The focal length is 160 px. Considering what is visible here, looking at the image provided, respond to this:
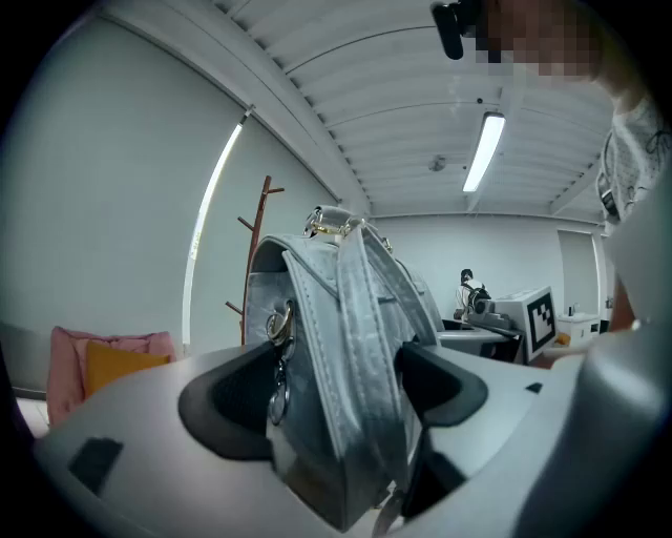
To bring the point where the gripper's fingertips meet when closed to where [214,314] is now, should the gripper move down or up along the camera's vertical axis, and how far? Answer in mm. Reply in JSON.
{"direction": "down", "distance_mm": 266}

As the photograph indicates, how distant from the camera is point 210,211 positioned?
2.749 ft

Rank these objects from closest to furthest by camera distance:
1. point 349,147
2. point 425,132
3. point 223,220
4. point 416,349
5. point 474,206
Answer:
1. point 416,349
2. point 223,220
3. point 425,132
4. point 349,147
5. point 474,206

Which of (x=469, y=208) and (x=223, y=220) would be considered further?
(x=469, y=208)

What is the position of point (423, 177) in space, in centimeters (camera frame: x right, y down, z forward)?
(130.7, -136.4, 203.9)

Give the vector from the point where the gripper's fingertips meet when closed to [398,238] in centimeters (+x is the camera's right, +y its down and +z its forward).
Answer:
(116.8, -61.1, 279.9)

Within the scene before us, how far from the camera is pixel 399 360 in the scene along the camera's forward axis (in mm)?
75

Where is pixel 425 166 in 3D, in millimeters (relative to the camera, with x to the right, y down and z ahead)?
(1238, -1409, 1832)

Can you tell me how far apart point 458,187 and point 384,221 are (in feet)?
4.87

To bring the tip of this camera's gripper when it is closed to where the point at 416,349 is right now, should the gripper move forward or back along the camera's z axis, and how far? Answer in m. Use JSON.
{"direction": "back", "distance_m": 0.043}

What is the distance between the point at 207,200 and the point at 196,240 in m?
0.27

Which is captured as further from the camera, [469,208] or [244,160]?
[469,208]

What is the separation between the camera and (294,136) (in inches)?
51.81

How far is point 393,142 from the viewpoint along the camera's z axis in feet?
5.14

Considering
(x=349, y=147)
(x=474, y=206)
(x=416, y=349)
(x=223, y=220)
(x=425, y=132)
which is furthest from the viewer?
(x=474, y=206)

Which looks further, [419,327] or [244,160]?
[244,160]

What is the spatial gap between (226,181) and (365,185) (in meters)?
2.18

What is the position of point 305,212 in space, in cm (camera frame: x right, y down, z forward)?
(-36.7, -61.5, 172.3)

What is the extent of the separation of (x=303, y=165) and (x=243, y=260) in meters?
1.33

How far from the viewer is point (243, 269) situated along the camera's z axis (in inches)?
42.55

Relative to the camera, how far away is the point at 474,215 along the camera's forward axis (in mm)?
2321

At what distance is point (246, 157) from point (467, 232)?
132.58 inches

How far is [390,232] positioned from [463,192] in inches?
59.99

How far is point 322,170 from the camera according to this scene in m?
1.82

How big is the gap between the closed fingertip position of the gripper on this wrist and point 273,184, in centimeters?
156.2

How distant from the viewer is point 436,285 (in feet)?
8.10

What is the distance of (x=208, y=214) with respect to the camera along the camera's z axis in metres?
0.83
